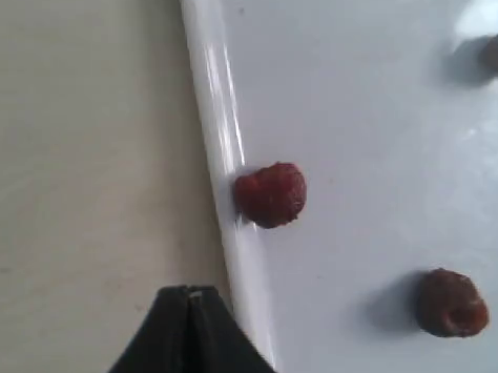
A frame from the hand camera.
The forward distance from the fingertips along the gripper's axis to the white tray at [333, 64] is 13.0cm.
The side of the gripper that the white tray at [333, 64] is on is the right.
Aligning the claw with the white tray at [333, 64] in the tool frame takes 6.4cm right and 4.3cm up.
